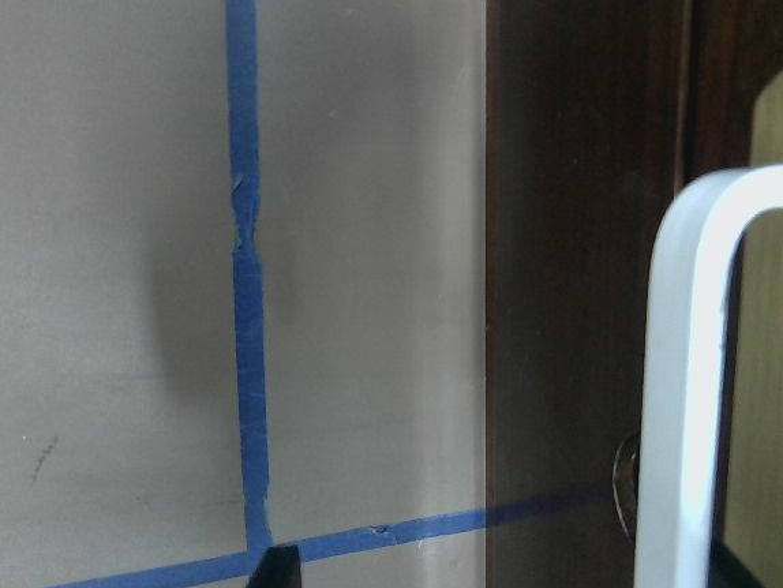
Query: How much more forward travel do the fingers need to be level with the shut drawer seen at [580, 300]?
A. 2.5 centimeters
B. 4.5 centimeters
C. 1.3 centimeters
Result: B. 4.5 centimeters
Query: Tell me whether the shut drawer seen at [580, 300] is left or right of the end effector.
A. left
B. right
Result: B. right
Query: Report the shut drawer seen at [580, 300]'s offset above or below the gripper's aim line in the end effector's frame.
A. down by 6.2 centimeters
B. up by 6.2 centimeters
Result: B. up by 6.2 centimeters
